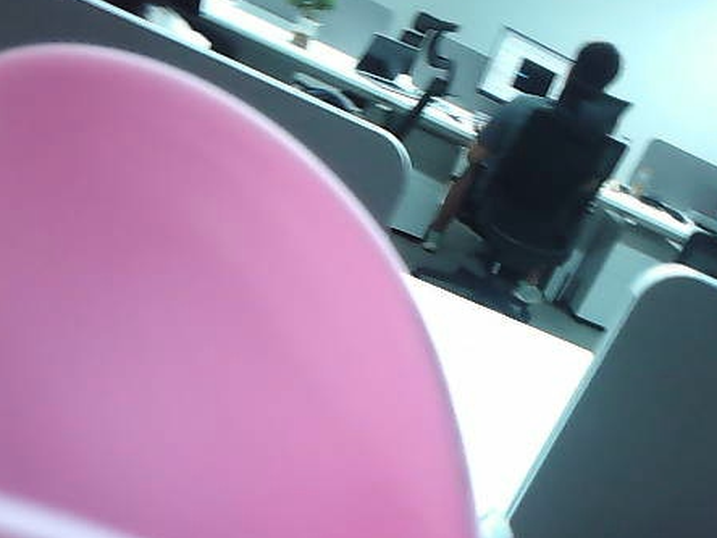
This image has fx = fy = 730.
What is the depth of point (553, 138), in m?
3.05
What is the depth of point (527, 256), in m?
3.22
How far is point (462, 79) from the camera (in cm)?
384.4
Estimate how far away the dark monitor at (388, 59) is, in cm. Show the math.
True size ≈ 24.9 cm
Edges: (366, 50), (409, 69)
Size in the image = sqrt((409 - 366)^2 + (69 - 50)^2) = 47 px
Distance from the camera = focal length * true size / size in the image = 730 * 24.9 / 47 = 386.7 cm
